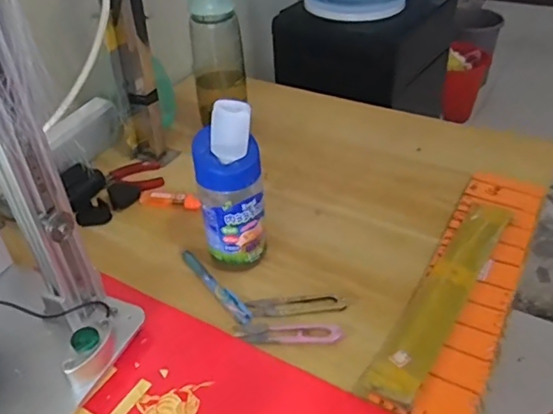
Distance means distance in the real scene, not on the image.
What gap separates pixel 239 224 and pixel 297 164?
0.706ft

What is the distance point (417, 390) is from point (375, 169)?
33.5 centimetres

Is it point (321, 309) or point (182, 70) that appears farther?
point (182, 70)

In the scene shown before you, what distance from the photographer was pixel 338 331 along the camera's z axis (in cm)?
51.0

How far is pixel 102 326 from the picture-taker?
0.48m

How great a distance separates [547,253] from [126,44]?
1.31 meters

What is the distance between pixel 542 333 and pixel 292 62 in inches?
34.76

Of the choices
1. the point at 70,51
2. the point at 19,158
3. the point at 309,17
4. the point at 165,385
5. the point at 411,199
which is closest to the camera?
the point at 19,158

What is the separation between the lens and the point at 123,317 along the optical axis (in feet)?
1.68

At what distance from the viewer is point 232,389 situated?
47.0 cm

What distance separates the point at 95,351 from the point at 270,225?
0.826 feet

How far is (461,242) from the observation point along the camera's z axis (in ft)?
1.89

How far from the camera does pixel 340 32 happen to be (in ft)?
2.98

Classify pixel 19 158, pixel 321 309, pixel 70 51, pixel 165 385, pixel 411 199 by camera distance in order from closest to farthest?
pixel 19 158 < pixel 165 385 < pixel 321 309 < pixel 411 199 < pixel 70 51

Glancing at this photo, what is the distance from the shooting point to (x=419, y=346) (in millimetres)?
480

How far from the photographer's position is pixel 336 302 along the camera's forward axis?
1.781 feet

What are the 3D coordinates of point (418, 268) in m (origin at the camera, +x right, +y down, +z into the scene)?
(0.146, 0.063, 0.561)

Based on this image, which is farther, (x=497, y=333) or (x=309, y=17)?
(x=309, y=17)

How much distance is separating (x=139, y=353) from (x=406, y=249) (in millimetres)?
290

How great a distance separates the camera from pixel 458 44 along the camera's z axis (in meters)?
1.96

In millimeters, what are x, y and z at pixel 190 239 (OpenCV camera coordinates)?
(-97, 37, 619)

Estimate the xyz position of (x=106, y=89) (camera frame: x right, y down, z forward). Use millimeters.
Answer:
(-244, -169, 780)

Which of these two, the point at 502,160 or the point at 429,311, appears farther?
the point at 502,160
